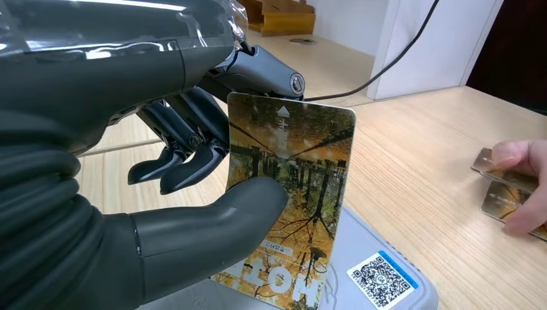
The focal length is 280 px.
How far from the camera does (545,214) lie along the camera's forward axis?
0.499 feet
